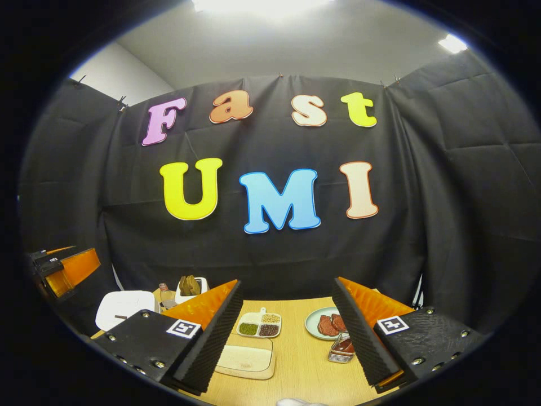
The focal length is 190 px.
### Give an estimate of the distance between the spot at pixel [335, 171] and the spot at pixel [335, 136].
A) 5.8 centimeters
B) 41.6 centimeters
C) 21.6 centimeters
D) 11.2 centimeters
C

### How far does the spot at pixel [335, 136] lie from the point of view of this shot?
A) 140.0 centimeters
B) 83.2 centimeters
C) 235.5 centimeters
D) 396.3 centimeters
B

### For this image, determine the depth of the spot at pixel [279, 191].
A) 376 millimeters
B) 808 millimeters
B

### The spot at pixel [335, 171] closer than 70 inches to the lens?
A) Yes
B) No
A

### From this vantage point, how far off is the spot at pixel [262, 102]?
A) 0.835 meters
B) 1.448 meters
A

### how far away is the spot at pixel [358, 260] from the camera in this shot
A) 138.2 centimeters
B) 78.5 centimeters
B

